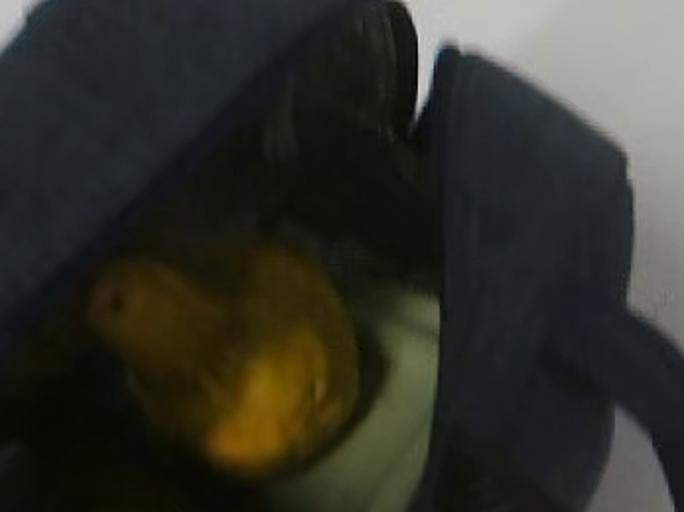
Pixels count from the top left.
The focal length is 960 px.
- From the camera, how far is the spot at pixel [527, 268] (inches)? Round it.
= 7
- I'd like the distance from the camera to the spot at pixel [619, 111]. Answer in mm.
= 401
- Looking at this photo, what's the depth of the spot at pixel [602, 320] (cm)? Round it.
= 19
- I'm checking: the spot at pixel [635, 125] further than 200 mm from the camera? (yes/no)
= yes
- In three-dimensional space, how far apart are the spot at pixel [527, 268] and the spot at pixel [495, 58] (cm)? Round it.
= 27
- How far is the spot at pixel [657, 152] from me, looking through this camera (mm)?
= 385
